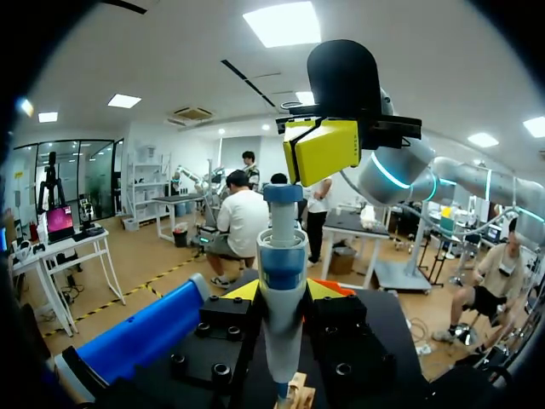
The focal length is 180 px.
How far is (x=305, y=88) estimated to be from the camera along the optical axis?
2302 millimetres

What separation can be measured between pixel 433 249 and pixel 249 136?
635.6 cm

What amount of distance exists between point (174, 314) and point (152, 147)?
4780 mm

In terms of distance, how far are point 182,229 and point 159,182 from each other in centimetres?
212.0

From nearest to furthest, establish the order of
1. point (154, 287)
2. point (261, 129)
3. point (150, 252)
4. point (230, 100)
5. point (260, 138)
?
point (154, 287)
point (150, 252)
point (230, 100)
point (261, 129)
point (260, 138)

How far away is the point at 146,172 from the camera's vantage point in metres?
3.632

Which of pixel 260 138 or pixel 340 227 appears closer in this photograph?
pixel 340 227

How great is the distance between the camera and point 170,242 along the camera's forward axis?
2.795m

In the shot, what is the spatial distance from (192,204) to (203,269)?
3.308m

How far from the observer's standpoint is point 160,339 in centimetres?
15.8

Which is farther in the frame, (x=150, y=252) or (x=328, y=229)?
(x=150, y=252)

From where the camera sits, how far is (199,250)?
105.83 inches

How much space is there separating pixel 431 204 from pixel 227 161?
6896 millimetres

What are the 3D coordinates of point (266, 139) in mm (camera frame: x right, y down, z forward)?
(-480, -2379, 5512)

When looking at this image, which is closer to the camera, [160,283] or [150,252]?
[160,283]

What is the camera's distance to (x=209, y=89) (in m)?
2.269

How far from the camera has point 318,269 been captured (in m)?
2.454

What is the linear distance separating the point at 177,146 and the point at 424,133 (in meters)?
6.359

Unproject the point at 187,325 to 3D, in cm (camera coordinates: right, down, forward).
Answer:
(-14.3, 17.3, 21.2)

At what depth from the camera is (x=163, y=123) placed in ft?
12.264

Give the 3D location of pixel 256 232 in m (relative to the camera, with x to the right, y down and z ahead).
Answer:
(-0.204, 0.164, 1.517)

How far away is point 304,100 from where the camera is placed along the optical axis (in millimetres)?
2648

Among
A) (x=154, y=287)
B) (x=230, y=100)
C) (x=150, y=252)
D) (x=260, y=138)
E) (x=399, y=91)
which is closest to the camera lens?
(x=154, y=287)
